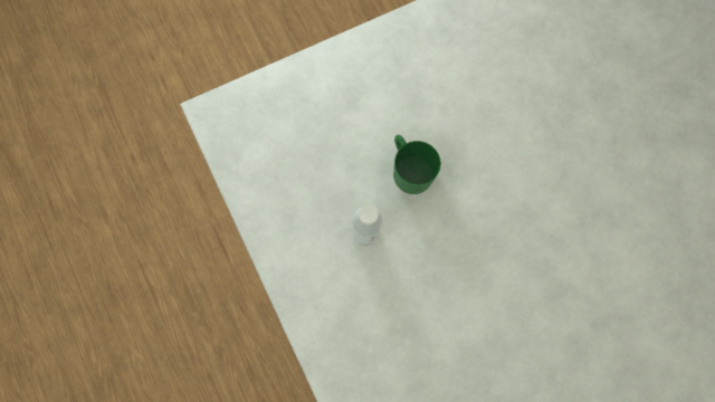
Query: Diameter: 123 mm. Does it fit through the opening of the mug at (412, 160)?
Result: no
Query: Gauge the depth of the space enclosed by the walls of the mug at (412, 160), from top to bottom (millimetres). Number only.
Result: 70
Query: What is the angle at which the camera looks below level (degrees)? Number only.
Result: 76
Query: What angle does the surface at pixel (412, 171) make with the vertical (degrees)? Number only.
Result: 90
